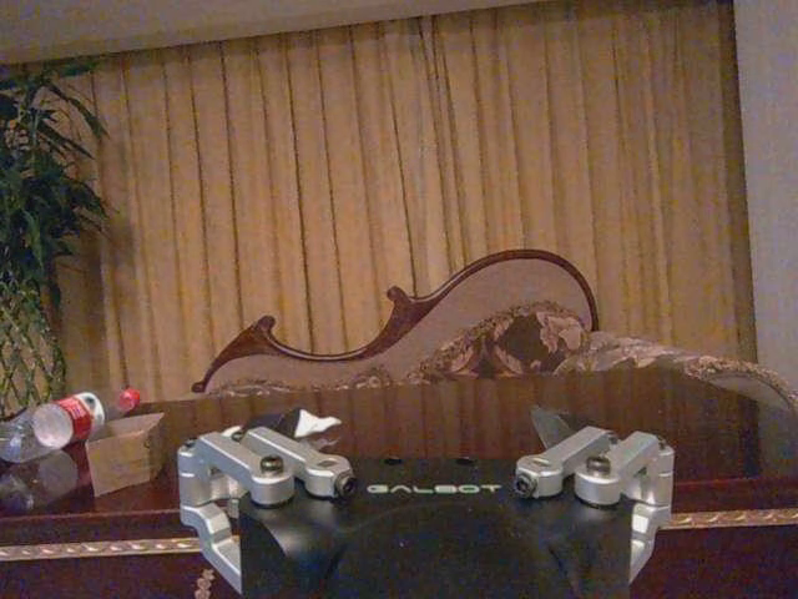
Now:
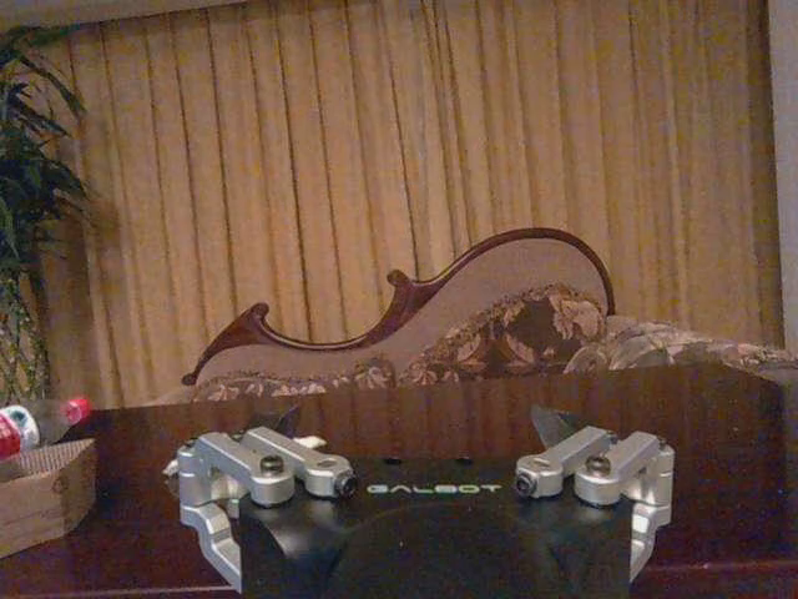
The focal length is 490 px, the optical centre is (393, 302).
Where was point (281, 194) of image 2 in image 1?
[287, 213]
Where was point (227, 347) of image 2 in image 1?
[236, 357]
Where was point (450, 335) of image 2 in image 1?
[445, 347]
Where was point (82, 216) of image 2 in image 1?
[101, 232]
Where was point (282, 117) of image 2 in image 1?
[290, 143]
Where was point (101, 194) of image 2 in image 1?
[118, 211]
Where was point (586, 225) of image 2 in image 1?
[573, 247]
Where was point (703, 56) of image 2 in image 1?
[682, 93]
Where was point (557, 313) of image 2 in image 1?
[544, 328]
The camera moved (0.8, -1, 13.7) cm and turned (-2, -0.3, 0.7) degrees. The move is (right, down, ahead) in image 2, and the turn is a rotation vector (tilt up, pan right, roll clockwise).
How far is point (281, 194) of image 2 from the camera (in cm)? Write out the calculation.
Same point in image 1: (287, 213)
Lens distortion: small
With the camera's turn undone = (287, 213) rotated by (2, 0.3, -0.7) degrees = (288, 197)
Shift in x = 288 - 281 = 7 px, too small to triangulate
Estimated depth: about 242.2 cm
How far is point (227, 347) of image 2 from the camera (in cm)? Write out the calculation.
Same point in image 1: (236, 357)
Lens distortion: small
With the camera's turn undone = (236, 357) rotated by (2, 0.3, -0.7) degrees = (240, 342)
Shift in x = 240 - 227 = 13 px
Pixels from centre = 240 - 393 = -153 px
Depth = (focal length * move right - pixels from centre * move ahead) / shift = (490 * 0.8 - (-153) * 13.7) / 13 = (392 - (-2096.1)) / 13 = 2488.1 / 13 = 191.4 cm
